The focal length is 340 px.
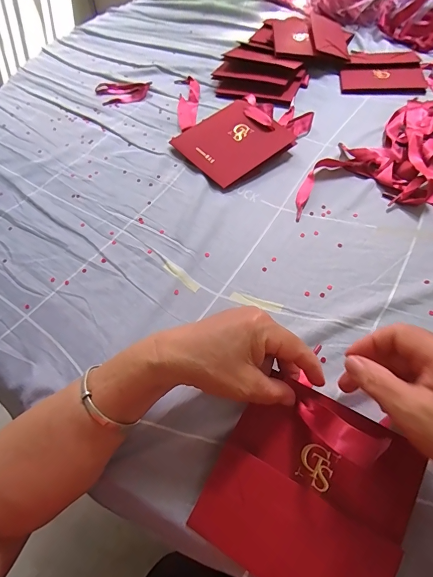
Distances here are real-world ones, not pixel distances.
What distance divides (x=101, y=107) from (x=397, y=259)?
582mm

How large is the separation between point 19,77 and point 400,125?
75.9 cm

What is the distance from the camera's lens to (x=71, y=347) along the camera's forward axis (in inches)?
14.11

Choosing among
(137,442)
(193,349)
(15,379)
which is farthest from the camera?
(15,379)

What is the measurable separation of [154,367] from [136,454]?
9.9cm

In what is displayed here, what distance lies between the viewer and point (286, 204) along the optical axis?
0.457 m

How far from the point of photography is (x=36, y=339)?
0.362 m

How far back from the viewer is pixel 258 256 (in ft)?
1.345

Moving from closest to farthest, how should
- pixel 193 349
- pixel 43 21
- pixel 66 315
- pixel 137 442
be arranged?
pixel 193 349, pixel 137 442, pixel 66 315, pixel 43 21

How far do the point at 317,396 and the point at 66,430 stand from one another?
0.646ft

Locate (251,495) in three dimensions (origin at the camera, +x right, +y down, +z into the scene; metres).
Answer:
(0.027, 0.158, 0.259)

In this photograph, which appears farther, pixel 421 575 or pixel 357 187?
pixel 357 187

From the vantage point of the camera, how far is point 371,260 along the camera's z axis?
39.6 centimetres

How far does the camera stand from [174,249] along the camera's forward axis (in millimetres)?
425

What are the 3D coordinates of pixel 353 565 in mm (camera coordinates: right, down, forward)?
(90, 182, 223)

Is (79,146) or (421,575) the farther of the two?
(79,146)

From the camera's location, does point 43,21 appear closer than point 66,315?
No

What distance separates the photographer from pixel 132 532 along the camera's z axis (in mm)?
1034

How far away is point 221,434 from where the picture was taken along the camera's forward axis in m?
0.298

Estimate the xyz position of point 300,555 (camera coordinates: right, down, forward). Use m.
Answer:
(0.058, 0.186, 0.237)

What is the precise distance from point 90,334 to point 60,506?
156mm

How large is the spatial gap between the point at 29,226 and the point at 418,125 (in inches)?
22.72

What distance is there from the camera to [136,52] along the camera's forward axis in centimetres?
79.2
